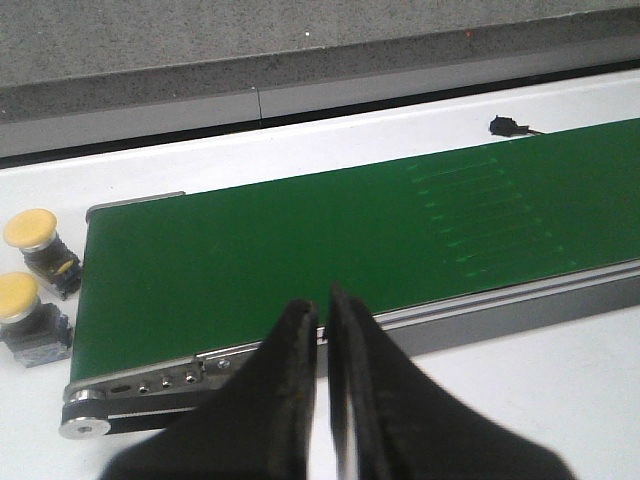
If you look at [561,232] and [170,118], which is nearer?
[561,232]

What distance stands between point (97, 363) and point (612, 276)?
36.3 cm

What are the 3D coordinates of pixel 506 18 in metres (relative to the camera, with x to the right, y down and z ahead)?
(0.213, -0.229, 0.568)

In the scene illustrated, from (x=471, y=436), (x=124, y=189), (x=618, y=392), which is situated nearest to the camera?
(x=471, y=436)

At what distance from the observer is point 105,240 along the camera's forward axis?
1.248 feet

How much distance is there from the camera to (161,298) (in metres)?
0.34

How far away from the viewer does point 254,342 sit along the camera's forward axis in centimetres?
32.0

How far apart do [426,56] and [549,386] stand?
37.6 cm

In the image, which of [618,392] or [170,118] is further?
[170,118]

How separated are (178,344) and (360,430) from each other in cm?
27.0

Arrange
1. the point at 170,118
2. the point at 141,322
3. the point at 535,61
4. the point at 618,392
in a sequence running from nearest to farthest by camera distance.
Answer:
the point at 141,322 → the point at 618,392 → the point at 170,118 → the point at 535,61

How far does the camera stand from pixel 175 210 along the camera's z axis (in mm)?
401

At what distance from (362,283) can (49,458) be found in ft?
0.81

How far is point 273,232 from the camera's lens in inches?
15.09

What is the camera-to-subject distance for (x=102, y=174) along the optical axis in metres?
0.54

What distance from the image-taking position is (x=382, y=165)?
43.5 cm

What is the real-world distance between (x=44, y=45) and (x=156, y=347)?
1.299 feet

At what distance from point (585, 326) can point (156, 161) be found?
0.45 metres

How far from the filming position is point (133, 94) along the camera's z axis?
52.0 cm

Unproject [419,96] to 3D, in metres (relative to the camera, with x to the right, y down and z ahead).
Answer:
(0.125, -0.153, 0.622)

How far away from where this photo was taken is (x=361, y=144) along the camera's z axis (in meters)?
0.57

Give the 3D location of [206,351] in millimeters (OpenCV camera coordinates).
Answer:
(-73, 86, 315)
